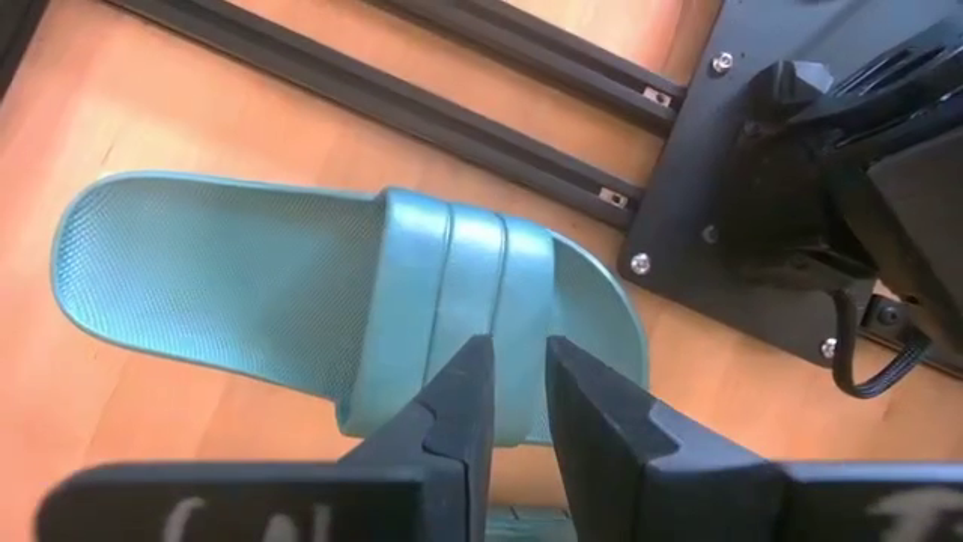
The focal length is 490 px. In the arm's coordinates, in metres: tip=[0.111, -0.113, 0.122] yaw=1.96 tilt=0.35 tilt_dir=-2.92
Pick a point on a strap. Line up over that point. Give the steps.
Strap: pixel (474, 294)
Where the gripper would land: (492, 312)
Error right in the picture ≈ -0.007 m
Error up in the picture ≈ 0.007 m
Picture right, in the arm's axes = (cos(yaw), sin(yaw)) = (cos(1.96), sin(1.96)) = (-0.379, 0.925)
Picture up, in the arm's axes = (-sin(yaw), cos(yaw)) = (-0.925, -0.379)
Move = error right × picture right + error up × picture up = -0.007 × (-0.379, 0.925) + 0.007 × (-0.925, -0.379) = (-0.004, -0.009) m
Target = tip + move = (0.111, -0.113) + (-0.004, -0.009) = (0.107, -0.122) m
Distance to move = √((-0.004)² + (-0.009)²) = 0.010 m
Lined up already (within 0.02 m)? 0.010 < 0.02, so yes
